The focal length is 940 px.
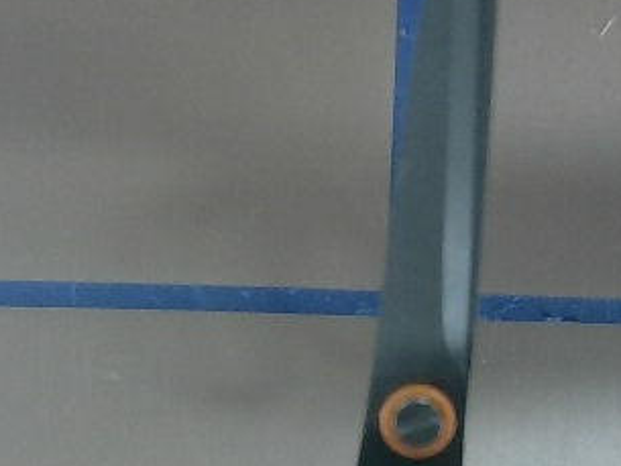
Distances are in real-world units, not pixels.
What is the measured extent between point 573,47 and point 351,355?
0.467ft

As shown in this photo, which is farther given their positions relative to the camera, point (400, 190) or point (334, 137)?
point (334, 137)

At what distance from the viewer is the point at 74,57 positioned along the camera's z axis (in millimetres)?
351

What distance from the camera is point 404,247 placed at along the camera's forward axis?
0.456ft

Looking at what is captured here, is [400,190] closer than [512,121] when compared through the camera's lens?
Yes

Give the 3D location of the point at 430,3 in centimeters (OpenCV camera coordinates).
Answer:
(1.8, -3.5, 14.3)

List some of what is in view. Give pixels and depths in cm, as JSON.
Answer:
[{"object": "dark blades", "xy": [434, 259], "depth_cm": 13.7}]

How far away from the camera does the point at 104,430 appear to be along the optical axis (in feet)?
1.181

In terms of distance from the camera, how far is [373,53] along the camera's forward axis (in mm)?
352

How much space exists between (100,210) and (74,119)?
3.5 cm

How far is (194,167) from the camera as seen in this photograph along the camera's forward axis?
1.162ft

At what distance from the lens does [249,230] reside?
0.356m

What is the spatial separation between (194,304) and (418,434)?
23.2 centimetres

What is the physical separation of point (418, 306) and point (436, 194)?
0.054 feet

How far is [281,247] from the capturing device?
35.6 cm

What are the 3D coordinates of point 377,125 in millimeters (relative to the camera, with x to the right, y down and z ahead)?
(25, -40, 354)

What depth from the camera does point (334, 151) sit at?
0.354 metres
